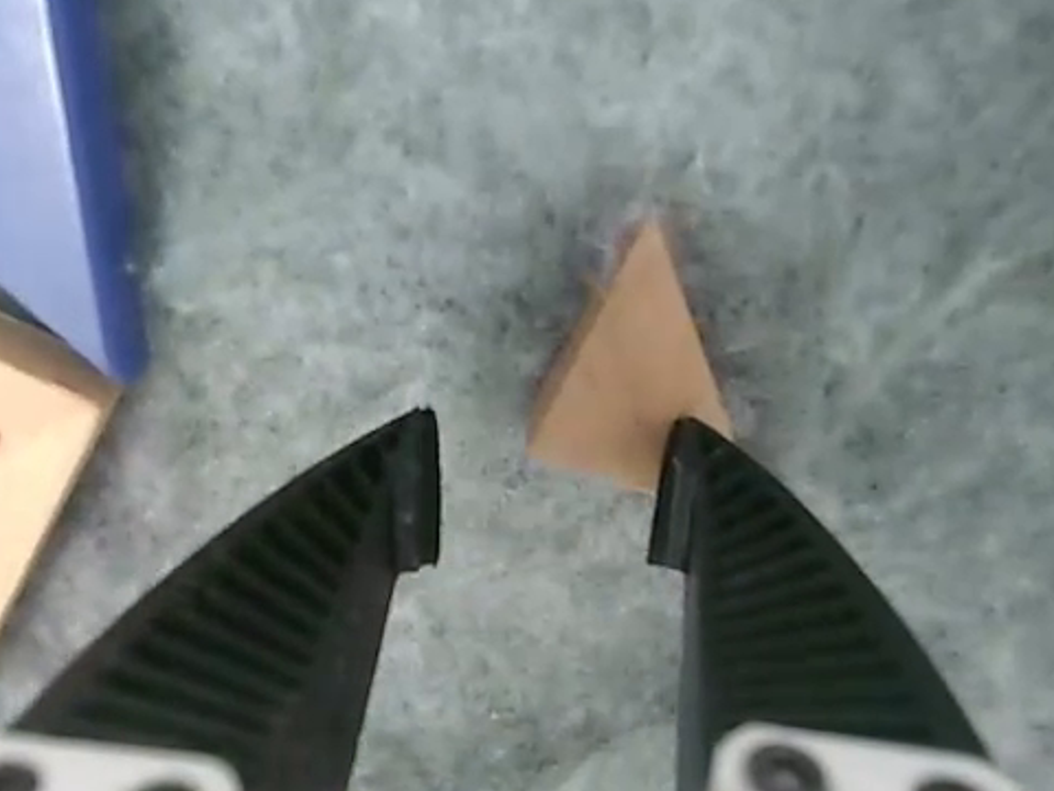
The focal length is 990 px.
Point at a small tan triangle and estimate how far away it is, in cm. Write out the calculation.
Location: (629, 374)
Endpoints: (577, 330), (726, 413)
Apparent span = sqrt((726 - 577)^2 + (413 - 330)^2) = 171 px
True span ≈ 2.2 cm
Depth = focal length * true span / apparent span = 990 * 2.2 / 171 = 12.7 cm
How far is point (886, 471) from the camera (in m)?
0.127
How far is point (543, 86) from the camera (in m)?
0.109
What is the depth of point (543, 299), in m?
0.119
